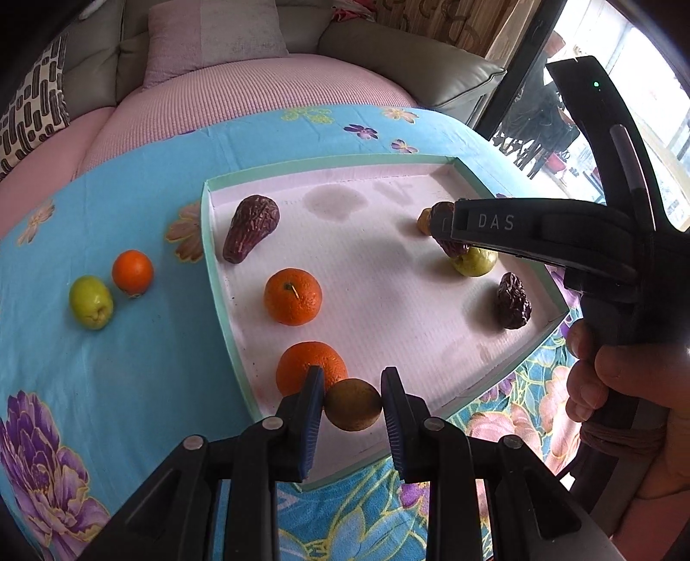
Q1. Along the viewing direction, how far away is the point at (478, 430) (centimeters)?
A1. Somewhere near 16.5 cm.

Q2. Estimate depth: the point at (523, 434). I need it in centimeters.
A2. 16.9 cm from the camera.

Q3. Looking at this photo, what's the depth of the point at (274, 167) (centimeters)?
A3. It's 20.4 cm away.

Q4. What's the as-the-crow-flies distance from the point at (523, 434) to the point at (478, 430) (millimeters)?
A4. Roughly 54 mm in a straight line.

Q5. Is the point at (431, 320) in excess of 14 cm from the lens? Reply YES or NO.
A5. YES.

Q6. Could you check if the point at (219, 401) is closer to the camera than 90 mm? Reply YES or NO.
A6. NO.

